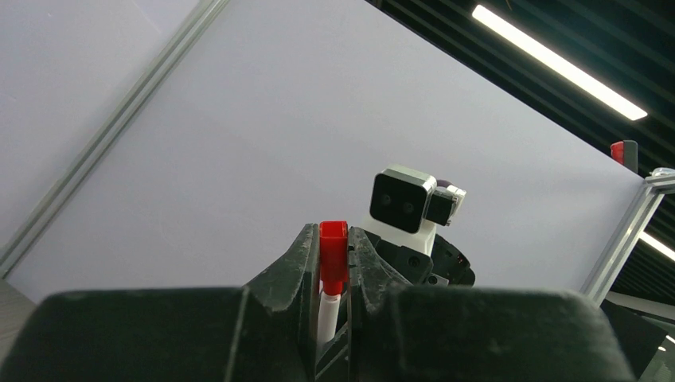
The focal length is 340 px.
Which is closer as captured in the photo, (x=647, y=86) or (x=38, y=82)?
(x=38, y=82)

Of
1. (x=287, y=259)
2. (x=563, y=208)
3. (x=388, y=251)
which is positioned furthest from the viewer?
(x=563, y=208)

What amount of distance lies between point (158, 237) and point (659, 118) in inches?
109.35

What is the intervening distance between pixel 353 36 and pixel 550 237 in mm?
605

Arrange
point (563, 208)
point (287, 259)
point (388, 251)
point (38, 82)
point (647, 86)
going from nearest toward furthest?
1. point (287, 259)
2. point (388, 251)
3. point (38, 82)
4. point (563, 208)
5. point (647, 86)

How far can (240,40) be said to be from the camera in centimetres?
75.6

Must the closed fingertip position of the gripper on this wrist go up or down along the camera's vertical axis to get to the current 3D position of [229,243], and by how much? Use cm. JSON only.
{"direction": "down", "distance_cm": 8.8}

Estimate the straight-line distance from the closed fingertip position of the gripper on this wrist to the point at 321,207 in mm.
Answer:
575

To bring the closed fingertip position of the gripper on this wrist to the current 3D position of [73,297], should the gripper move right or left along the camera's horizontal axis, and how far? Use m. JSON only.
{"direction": "left", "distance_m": 0.024}

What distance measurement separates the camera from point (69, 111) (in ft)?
2.042

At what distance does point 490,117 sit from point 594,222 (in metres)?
0.311

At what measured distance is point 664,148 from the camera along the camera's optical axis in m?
2.292

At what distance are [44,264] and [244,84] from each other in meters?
0.557

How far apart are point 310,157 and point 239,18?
1.154 feet

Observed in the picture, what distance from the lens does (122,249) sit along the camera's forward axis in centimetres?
70.9

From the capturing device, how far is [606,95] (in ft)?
6.733

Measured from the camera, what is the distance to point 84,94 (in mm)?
630

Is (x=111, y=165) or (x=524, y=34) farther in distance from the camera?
(x=524, y=34)

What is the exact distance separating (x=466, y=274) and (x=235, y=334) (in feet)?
1.042

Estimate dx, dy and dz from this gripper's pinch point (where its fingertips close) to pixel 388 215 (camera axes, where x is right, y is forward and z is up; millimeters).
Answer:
(41, 108, 1)

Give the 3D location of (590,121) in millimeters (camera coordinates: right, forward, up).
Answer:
(1852, 2490, 527)

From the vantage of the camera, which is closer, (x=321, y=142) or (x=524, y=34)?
(x=321, y=142)

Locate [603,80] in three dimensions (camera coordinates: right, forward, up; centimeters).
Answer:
(164.8, 210.1, 69.6)

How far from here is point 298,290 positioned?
0.262 feet

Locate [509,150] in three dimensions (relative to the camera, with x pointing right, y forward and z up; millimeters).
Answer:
(369, 735, 93)

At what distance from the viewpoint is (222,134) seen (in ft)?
2.416

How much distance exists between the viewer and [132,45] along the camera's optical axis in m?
0.660
